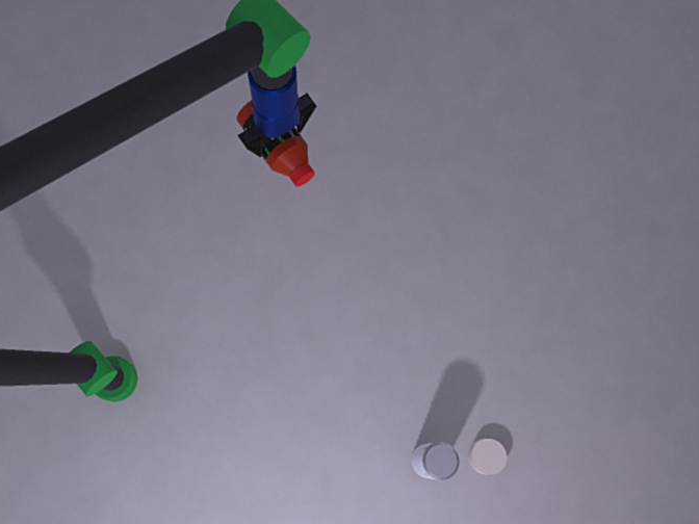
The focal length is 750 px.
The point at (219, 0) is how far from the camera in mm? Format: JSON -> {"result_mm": 1414}
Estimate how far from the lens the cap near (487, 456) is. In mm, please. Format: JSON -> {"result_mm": 1193}
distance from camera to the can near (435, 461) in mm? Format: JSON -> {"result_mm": 1086}
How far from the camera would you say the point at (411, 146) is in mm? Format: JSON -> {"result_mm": 1355}
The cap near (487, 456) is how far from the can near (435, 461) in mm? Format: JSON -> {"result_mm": 143}
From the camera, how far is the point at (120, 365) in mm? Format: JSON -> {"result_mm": 1195}
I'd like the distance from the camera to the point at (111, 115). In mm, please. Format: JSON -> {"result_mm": 592}
